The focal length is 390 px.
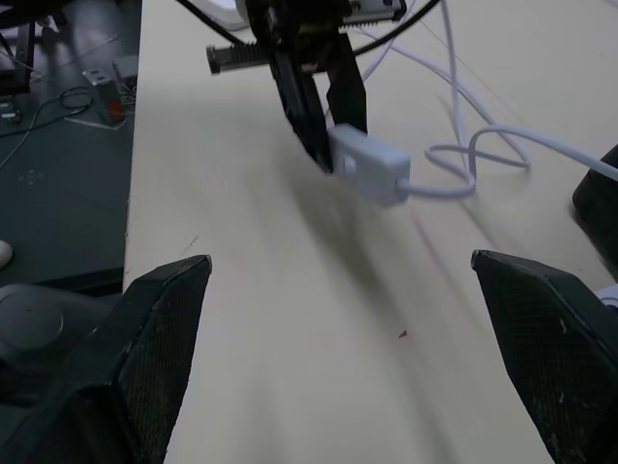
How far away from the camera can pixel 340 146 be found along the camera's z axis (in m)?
0.187

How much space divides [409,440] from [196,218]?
0.196 m

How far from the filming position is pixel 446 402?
211 millimetres

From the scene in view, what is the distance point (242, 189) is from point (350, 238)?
0.305 feet

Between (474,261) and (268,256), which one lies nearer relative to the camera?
(474,261)

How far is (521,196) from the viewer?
31.4 centimetres

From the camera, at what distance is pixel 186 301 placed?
8.4cm

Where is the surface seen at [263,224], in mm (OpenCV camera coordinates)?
(-33, -6, 280)

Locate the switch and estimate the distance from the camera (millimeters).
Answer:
[372,165], 169 millimeters

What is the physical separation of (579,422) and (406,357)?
0.168m

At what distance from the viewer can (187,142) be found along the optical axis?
33.1 centimetres

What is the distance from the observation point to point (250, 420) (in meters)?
0.198

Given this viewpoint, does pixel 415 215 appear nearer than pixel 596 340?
No

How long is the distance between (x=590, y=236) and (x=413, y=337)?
17.1 cm

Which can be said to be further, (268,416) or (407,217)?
(407,217)

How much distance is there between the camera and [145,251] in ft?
0.847

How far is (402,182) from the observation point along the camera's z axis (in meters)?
0.165

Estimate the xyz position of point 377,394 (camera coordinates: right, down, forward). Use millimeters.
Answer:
(38, 90, 212)
